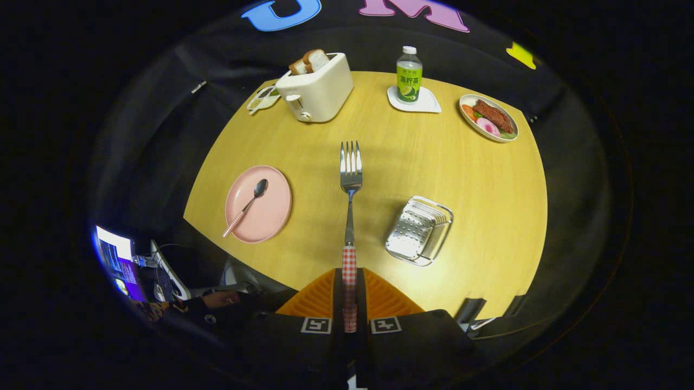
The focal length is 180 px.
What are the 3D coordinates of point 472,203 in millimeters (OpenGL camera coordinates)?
(248, -3, -303)

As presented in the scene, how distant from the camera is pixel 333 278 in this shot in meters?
0.120

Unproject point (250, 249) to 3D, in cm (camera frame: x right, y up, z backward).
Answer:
(-24.9, -13.6, -37.7)

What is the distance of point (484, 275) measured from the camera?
260 millimetres

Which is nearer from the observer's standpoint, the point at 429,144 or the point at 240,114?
the point at 429,144

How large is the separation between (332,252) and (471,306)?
1.087 ft

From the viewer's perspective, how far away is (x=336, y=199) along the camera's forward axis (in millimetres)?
367

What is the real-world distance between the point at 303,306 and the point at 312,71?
0.495m

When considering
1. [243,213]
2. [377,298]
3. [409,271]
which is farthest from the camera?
[243,213]

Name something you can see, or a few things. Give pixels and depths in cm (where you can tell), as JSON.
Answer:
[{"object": "wire cutlery holder", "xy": [418, 229]}, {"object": "cream toaster", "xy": [317, 89], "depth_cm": 31.3}, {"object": "wooden table", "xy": [476, 216], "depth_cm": 29.5}, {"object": "small dish", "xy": [263, 98], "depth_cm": 54.1}, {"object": "white coaster", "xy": [419, 105], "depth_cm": 38.3}, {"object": "lit screen", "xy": [116, 260]}]

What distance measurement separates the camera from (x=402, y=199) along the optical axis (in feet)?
1.111

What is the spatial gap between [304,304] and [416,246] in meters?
0.262

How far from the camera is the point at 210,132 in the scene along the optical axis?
738 mm

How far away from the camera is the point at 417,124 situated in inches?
14.84

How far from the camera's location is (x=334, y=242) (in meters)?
0.344

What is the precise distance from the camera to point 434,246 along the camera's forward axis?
294 millimetres

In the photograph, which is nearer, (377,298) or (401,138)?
(377,298)

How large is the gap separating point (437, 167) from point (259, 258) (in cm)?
46.7
